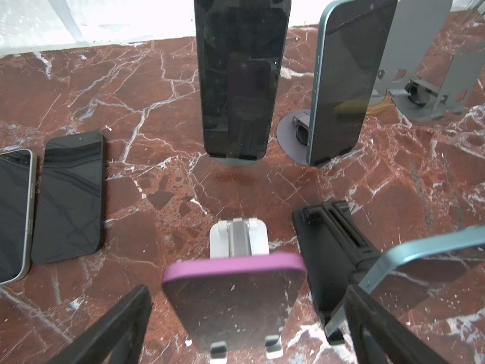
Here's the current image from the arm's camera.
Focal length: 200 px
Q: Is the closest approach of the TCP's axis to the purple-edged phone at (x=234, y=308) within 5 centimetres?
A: Yes.
